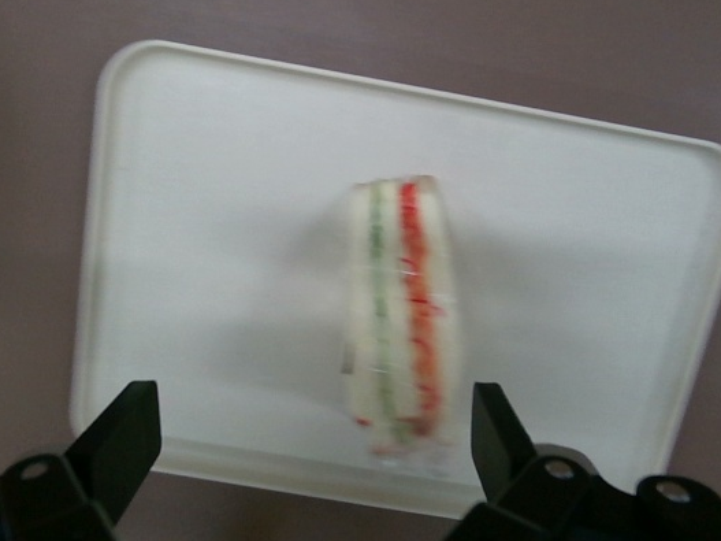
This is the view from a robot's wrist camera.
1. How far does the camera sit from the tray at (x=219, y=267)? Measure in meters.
I'd estimate 0.328 m.
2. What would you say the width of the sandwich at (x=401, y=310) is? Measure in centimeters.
Approximately 5.7 cm.
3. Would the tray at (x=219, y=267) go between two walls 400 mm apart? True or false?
true
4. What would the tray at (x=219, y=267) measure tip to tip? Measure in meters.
around 0.394 m
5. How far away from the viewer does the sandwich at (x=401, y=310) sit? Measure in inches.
Maybe 10.5 in.
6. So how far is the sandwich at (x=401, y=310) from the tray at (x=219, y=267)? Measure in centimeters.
Somewhere around 12.4 cm.
